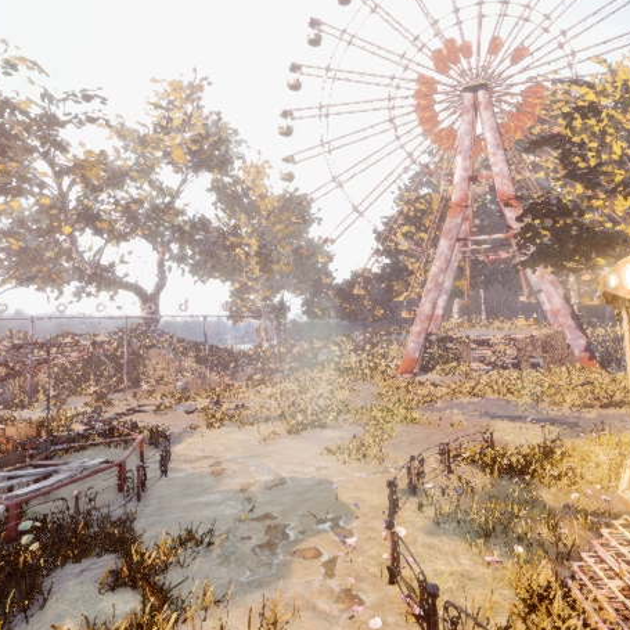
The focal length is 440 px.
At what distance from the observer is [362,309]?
63898mm

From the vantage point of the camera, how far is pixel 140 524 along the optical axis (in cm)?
1077

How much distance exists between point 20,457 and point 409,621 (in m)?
11.4

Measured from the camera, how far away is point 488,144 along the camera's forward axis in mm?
39241

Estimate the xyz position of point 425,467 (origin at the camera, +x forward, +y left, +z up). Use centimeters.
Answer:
(1358, -340, -458)

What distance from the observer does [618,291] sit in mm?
6870

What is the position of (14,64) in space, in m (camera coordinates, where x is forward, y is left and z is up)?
(32.14, 21.57, 18.16)

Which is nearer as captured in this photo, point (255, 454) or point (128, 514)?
point (128, 514)

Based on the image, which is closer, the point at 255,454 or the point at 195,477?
the point at 195,477

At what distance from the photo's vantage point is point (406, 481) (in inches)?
491

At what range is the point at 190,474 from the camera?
47.2 ft

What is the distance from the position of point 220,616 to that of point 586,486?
9.82m

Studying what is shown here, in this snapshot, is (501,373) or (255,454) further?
(501,373)

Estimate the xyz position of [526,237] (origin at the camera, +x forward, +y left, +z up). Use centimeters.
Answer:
(3037, -1509, 555)

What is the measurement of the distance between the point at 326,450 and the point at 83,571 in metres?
8.16

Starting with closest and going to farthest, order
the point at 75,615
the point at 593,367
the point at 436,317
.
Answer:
1. the point at 75,615
2. the point at 593,367
3. the point at 436,317

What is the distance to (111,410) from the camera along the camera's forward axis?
28.1m

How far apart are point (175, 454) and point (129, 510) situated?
6.19 meters

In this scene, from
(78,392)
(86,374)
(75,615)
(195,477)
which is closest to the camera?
(75,615)

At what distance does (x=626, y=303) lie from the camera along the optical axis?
6.90 meters

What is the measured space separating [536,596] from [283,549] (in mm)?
4632

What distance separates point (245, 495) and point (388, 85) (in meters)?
47.1

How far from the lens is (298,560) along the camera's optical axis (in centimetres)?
866
